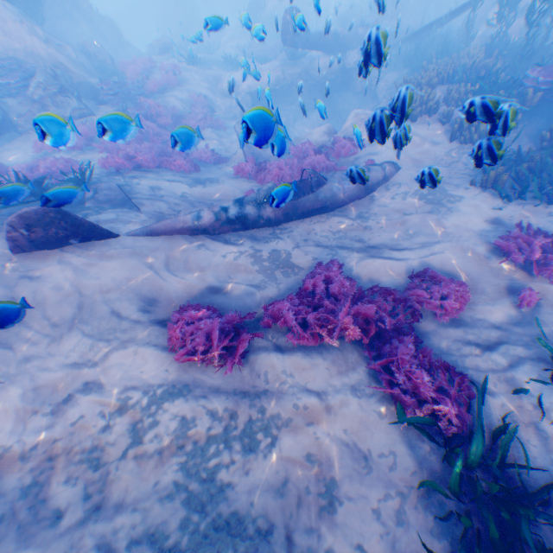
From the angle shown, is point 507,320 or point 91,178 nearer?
point 507,320

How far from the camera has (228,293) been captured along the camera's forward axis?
586 centimetres

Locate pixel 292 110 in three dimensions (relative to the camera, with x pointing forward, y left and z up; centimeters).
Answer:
(2034, -118, 1224)

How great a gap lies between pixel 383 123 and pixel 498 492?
5743 mm

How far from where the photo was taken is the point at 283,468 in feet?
13.0

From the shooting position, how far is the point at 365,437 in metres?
4.25

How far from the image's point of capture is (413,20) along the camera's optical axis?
816 inches

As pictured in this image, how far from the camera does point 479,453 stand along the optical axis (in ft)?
11.6

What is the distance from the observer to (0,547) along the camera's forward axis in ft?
11.0

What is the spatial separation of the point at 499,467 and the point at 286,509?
2.95 m

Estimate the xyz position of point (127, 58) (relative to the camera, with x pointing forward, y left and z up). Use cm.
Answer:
(2619, 1412, 2066)

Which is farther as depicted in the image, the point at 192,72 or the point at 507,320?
the point at 192,72

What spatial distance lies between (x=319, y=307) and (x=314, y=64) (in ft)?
61.2

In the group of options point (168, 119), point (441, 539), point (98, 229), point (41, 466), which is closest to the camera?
point (441, 539)

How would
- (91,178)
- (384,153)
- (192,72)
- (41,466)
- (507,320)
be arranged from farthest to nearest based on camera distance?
(192,72) → (384,153) → (91,178) → (507,320) → (41,466)

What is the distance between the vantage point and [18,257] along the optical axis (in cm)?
561

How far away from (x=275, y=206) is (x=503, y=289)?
5.21 meters

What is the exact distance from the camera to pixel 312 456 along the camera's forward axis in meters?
4.09

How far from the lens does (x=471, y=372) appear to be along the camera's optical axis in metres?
4.73

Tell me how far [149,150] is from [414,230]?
10.4m

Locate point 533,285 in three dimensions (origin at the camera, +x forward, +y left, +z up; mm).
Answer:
(5570, -5179, -183)

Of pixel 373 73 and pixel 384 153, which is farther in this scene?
pixel 373 73

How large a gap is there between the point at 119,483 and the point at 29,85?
1824 cm
